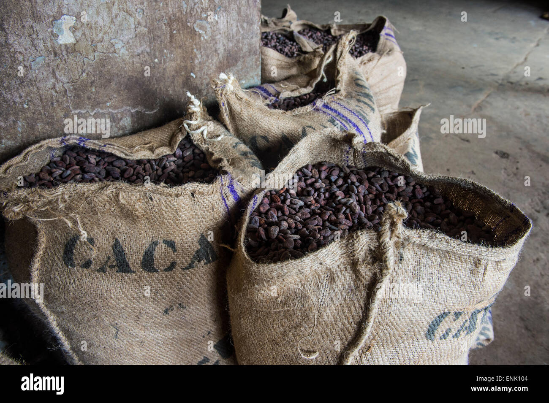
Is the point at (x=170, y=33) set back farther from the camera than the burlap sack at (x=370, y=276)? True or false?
True.
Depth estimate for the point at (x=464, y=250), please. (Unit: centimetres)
About 105.5cm.
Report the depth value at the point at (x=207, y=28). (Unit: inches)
About 61.1in.
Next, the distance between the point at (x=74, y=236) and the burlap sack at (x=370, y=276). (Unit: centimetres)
About 61.1cm.
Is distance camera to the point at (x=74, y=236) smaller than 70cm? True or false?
False.
